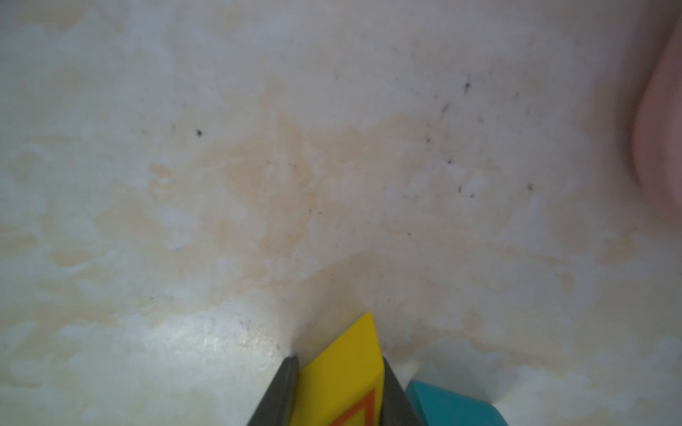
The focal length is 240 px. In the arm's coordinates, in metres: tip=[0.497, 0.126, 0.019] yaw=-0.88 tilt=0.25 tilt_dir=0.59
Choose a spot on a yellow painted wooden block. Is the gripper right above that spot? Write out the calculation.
Yellow painted wooden block: at (344, 368)
Going straight down, the gripper lands at: (337, 362)
Offset right in the picture ≈ 0.001 m
Offset up in the picture ≈ 0.008 m, ignoring height (the point only appears below the landing spot because of the viewpoint)
Picture right, in the arm's axes = (cos(yaw), sin(yaw)) = (cos(-0.88), sin(-0.88)) = (0.637, -0.771)
Picture up, in the arm's axes = (-sin(yaw), cos(yaw)) = (0.771, 0.637)
Move = offset right × picture right + offset up × picture up = 0.001 × (0.637, -0.771) + 0.008 × (0.771, 0.637) = (0.007, 0.004) m
Goal = tip + move = (0.497, 0.126) + (0.007, 0.004) = (0.504, 0.130) m
Length of the move = √(0.007² + 0.004²) = 0.008 m
Lined up (within 0.02 m)? 0.008 < 0.02, so yes
